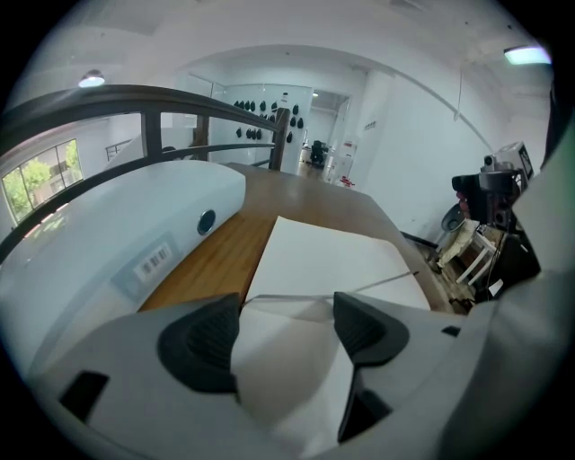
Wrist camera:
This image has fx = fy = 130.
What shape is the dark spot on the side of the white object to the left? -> Round
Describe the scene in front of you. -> You are in a white-walled room, with your two black gripper fingers over white, paper-like sheets on a brown wooden surface. A white object with a barcode label sits to the left beside a dark railing, and rows of dark items hang on a wall in the background. On the right there is a cluttered area with dark equipment and a white stool-like item.
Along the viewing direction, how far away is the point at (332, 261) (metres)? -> 0.153 m
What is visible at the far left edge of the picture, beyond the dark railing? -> A window with greenery outside
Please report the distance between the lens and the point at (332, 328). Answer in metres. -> 0.090 m
